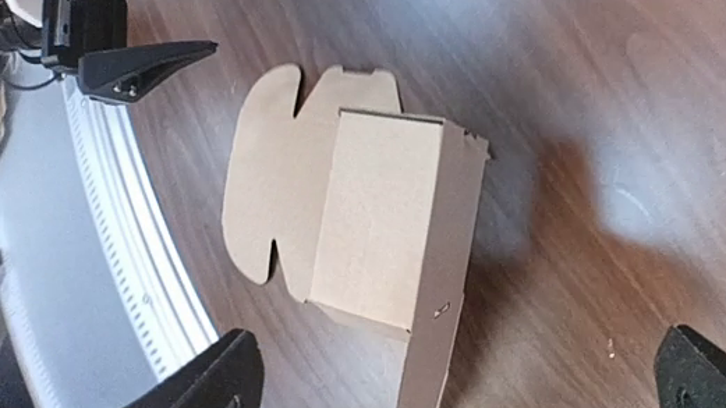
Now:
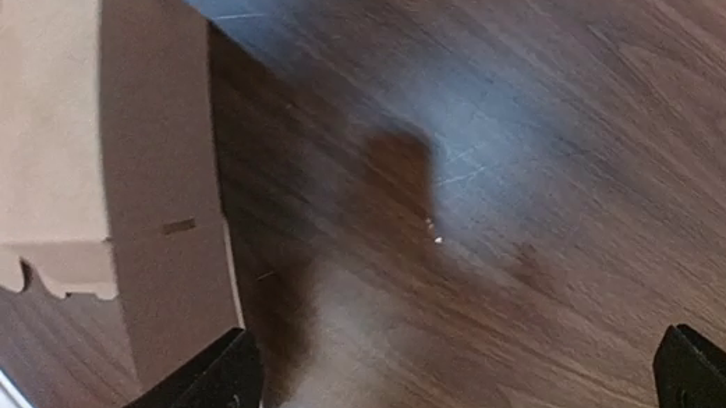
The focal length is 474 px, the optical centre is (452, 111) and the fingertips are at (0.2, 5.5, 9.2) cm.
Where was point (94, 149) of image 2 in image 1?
[416, 273]
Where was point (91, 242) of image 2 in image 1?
[397, 327]
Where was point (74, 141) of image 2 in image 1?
[404, 262]
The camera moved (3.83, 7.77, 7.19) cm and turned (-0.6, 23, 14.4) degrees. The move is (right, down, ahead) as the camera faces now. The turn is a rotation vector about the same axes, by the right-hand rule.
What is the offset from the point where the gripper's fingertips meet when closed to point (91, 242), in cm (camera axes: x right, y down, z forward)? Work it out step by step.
In image 1: (397, 327)
Lens distortion: too large to triangulate
Depth by eye ≈ 12.0 cm
Right of the camera ≈ -11.9 cm
Down from the camera ≈ 4.3 cm
From the fingertips = (right, down, depth) − fingertips = (-11.9, 4.3, 12.0) − (0.2, 5.5, 9.2) = (-12.1, -1.2, 2.8) cm
Between the fingers? no
